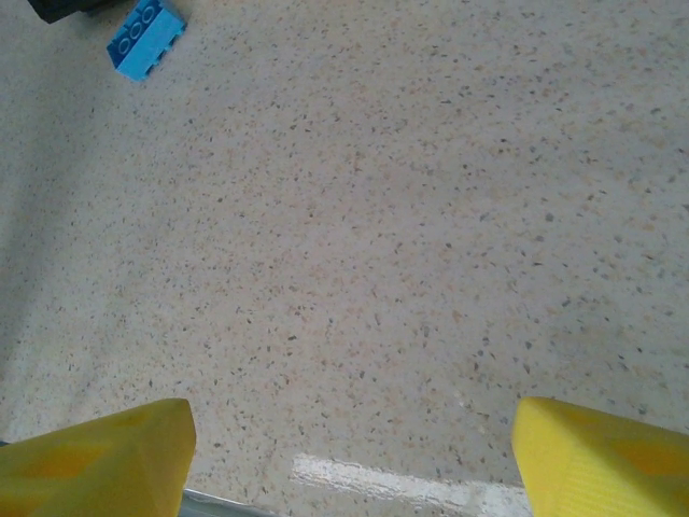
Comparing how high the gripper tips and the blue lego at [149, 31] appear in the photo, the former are lower.
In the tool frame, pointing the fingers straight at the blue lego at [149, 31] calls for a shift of 15.2 cm left and 8.9 cm up.
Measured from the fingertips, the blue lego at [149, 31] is 34.2 cm away.
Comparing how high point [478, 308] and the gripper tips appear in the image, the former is higher.
